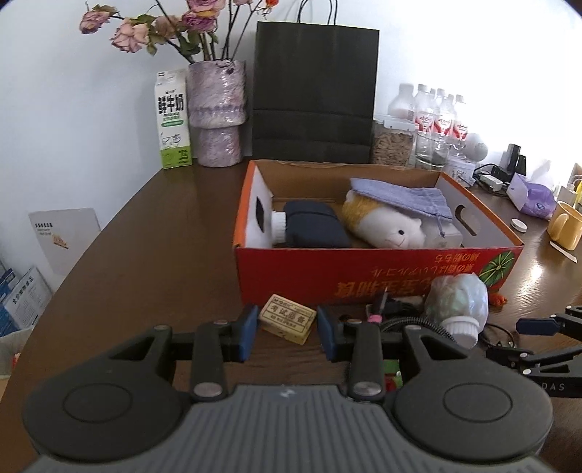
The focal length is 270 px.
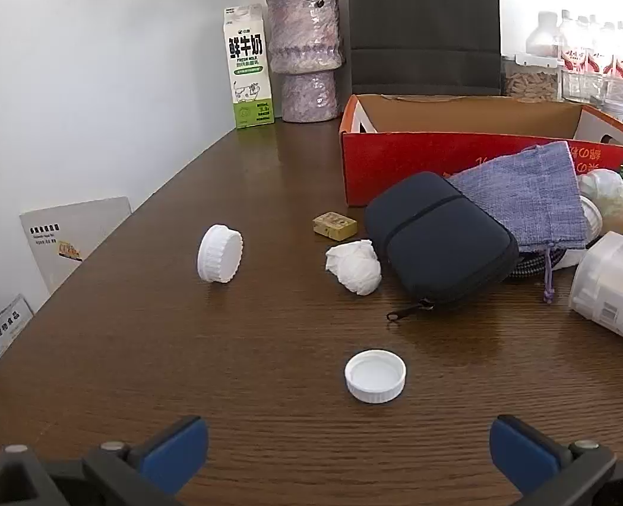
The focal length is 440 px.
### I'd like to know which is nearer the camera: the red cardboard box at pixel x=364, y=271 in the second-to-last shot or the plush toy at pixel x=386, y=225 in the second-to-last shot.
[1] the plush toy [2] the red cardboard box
2

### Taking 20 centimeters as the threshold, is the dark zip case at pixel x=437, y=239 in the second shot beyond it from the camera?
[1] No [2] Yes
2

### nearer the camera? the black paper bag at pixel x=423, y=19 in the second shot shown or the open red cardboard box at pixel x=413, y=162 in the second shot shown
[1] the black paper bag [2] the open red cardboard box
2

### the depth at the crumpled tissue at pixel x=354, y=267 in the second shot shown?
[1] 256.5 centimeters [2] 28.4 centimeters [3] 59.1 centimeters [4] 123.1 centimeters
2

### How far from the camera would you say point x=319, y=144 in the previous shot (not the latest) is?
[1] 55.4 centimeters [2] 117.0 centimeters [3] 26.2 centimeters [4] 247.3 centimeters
1

